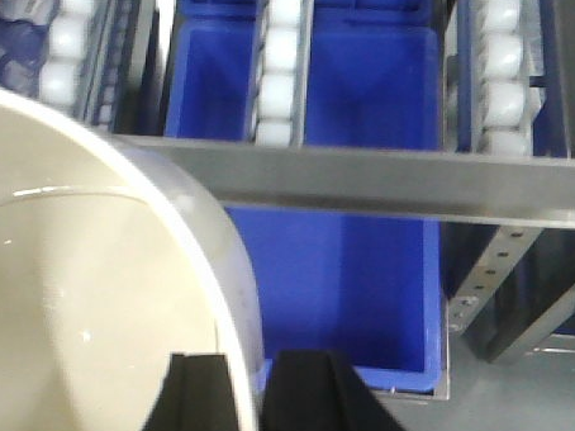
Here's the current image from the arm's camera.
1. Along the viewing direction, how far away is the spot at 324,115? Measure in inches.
41.2in from the camera.
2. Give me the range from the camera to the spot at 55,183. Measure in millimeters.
Looks like 158mm.
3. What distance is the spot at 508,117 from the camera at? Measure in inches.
The depth is 17.1in.
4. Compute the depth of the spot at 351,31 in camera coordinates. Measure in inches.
Depth: 36.4in.
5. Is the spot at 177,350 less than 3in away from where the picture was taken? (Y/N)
N
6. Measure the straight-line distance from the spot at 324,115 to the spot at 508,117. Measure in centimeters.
Just about 62.5cm.
